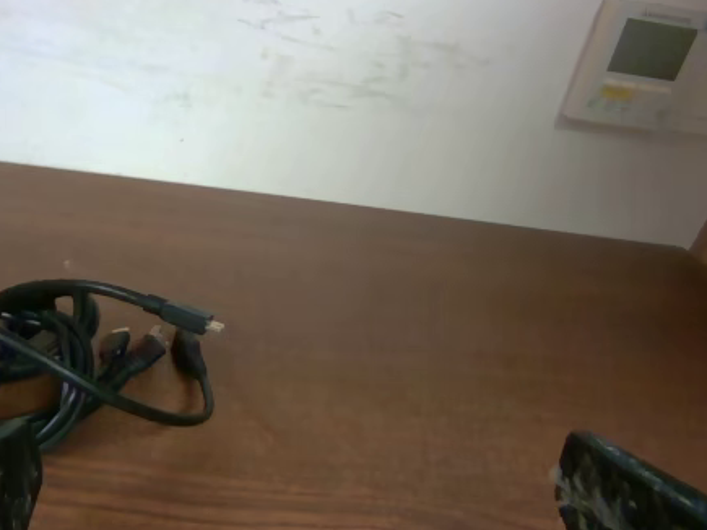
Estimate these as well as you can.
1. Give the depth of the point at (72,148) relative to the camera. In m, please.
0.564 m
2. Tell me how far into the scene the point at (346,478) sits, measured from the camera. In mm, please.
299 mm
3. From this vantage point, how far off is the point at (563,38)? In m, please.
0.577 m
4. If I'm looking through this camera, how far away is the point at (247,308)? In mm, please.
420 mm
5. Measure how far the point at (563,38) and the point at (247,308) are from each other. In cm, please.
43.9 cm
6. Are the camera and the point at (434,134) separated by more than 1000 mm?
No
